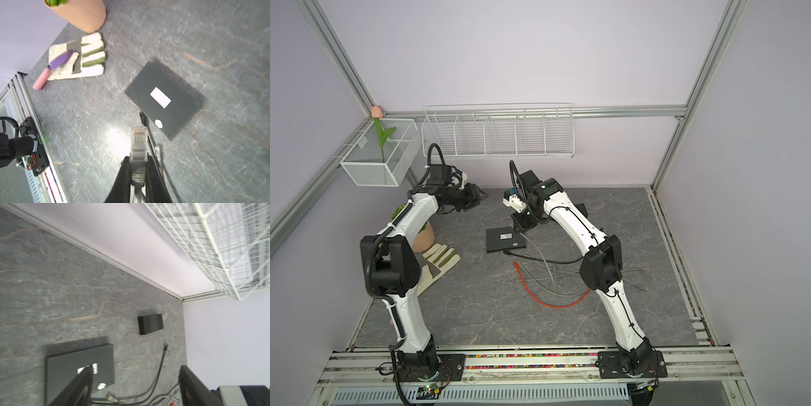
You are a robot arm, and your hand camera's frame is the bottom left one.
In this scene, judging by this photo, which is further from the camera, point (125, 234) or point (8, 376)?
point (125, 234)

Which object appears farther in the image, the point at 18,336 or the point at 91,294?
the point at 91,294

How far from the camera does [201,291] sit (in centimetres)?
78.4

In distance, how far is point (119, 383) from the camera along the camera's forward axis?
0.378 meters

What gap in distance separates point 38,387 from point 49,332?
0.331ft

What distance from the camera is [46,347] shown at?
0.858 feet

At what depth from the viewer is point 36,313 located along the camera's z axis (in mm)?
256

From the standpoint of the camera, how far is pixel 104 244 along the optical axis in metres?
0.382

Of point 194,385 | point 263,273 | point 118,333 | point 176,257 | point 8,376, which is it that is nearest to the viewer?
point 194,385

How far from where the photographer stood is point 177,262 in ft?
1.600

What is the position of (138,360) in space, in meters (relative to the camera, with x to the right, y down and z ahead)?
(0.014, 0.194, 0.451)

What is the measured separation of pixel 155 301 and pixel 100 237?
1.158 feet

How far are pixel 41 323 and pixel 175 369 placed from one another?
2.034 ft

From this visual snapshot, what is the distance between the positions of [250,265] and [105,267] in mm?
573

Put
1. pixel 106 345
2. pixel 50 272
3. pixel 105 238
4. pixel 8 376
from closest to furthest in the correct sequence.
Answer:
pixel 8 376 → pixel 50 272 → pixel 106 345 → pixel 105 238

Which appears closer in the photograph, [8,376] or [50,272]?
[8,376]

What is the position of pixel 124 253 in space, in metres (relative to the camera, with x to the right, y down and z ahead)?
(-0.037, -0.166, 0.424)

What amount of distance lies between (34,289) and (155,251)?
1.174 ft

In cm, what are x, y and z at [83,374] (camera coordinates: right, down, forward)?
(-3.5, 4.4, 8.3)

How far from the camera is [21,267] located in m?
0.248

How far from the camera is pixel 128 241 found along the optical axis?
373 mm

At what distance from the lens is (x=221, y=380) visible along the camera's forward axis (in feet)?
2.235

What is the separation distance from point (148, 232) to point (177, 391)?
36.3 cm
